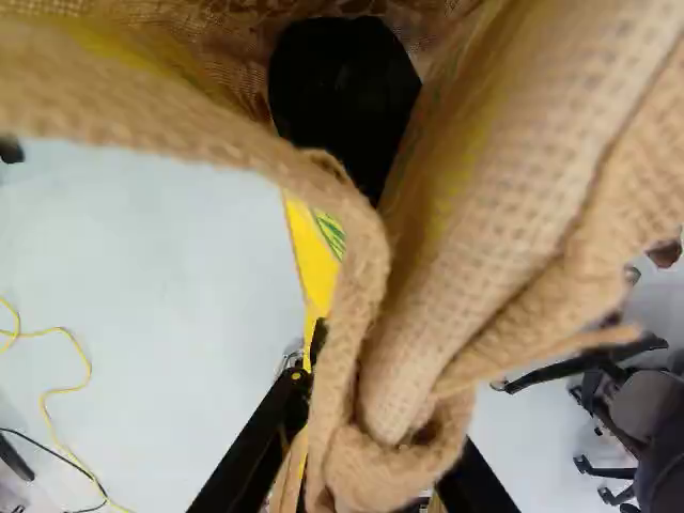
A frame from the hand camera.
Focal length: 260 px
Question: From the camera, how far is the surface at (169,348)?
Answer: 111.3 cm

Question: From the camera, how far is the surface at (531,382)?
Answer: 104.2 cm

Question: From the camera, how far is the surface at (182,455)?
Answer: 134.4 cm

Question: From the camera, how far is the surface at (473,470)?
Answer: 8.4 cm

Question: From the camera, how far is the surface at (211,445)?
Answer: 131.1 cm

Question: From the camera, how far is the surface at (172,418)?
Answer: 125.1 cm

